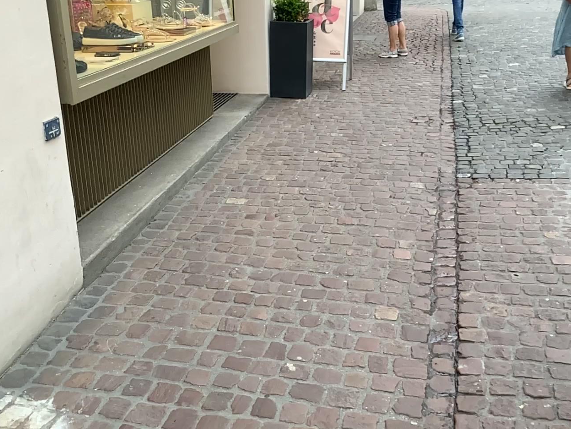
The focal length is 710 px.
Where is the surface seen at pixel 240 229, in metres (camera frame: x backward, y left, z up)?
(-3.66, 0.23, -0.08)

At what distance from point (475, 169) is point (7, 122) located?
297cm

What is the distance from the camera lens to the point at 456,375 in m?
2.47

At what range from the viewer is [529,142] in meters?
4.93

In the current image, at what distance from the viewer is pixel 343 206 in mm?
3955

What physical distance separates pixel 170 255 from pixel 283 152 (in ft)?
5.55

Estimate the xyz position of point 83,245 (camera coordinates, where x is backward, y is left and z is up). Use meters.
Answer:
(-3.29, 0.93, -0.14)

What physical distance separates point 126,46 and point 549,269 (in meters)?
2.49

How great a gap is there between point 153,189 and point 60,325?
134cm

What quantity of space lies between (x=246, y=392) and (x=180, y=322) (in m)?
0.53

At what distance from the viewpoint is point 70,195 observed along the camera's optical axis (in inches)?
113

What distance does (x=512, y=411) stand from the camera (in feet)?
7.40

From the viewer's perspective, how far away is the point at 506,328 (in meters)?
2.72

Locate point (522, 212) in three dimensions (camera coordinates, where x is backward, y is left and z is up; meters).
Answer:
(-3.80, -1.28, 0.01)

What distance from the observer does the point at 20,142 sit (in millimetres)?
2550

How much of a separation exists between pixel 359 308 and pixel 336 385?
0.53 metres

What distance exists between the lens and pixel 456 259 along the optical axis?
3.32 m

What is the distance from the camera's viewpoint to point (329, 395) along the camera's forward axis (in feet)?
7.79
